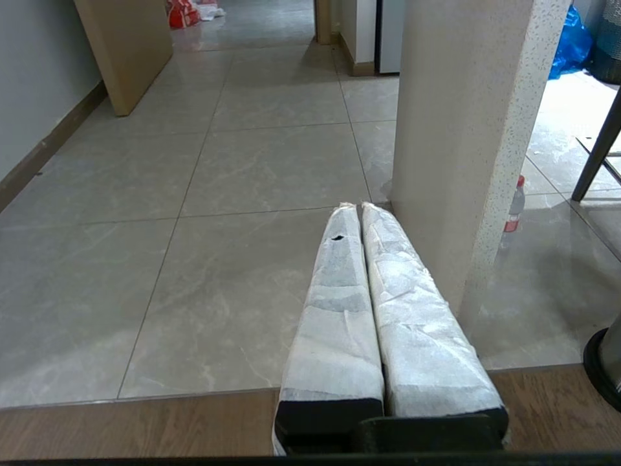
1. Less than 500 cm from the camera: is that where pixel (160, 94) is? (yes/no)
Yes.
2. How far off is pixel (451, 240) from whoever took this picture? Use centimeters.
75.7 cm.
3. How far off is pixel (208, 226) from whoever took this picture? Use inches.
Depth: 50.2 in.
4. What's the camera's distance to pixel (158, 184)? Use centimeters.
147.6 cm.
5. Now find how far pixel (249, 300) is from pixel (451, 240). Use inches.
20.2 in or so.
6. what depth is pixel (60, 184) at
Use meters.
Depth: 1.505 m.
